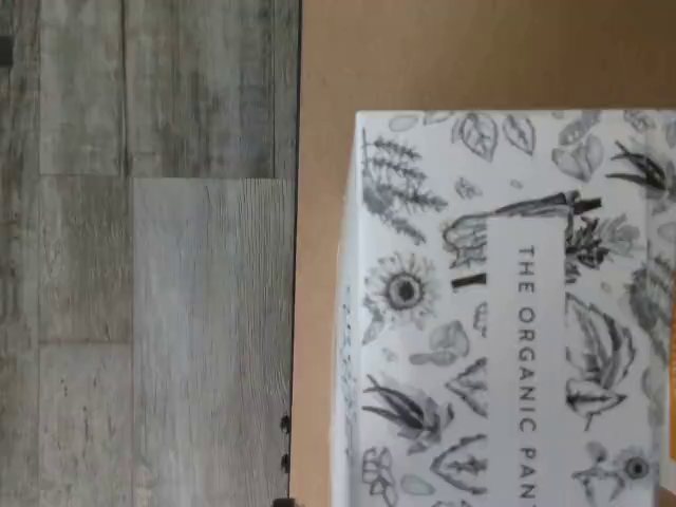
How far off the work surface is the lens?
30.6 cm.
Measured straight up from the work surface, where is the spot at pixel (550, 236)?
18.6 cm.
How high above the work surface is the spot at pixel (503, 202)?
18.5 cm.
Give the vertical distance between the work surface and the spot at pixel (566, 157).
18.4 cm.
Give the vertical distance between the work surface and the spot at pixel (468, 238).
18.5 cm.
